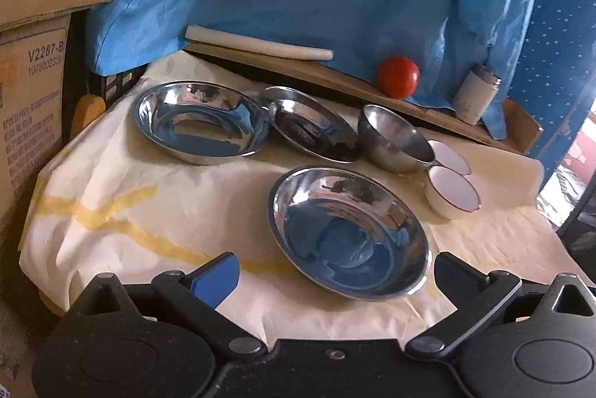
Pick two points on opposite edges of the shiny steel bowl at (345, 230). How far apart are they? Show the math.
Physical span ≈ 16.4 cm
Opposite edges: (270, 191), (424, 275)
Span in pixels = √((424 - 270)² + (275 - 191)²) = 175 px
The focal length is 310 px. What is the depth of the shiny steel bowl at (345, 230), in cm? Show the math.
Depth = focal length · physical span / span in pixels = 310 · 16.4 / 175 = 29.1 cm
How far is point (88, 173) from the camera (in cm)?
18.9
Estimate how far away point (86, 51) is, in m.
0.21
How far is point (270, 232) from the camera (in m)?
0.27
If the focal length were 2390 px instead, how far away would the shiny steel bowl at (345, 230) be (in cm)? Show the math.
Depth = focal length · physical span / span in pixels = 2390 · 16.4 / 175 = 224.0 cm
